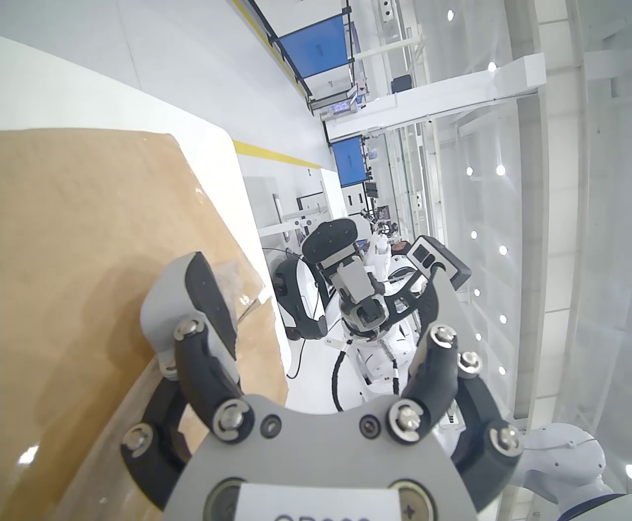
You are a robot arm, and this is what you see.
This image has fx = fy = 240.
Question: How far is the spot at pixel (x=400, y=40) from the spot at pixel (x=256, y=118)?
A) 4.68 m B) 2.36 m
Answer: A

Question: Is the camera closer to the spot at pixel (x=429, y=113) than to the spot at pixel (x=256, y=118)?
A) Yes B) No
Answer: B

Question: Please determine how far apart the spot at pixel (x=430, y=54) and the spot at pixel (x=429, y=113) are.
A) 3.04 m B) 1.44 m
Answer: B

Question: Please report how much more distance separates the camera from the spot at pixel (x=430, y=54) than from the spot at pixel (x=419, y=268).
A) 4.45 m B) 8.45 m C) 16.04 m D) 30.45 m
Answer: A

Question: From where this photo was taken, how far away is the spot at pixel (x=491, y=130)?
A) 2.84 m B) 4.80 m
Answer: B

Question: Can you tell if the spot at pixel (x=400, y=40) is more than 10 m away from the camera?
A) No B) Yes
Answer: A

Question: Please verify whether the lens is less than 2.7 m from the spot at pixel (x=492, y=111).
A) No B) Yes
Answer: A

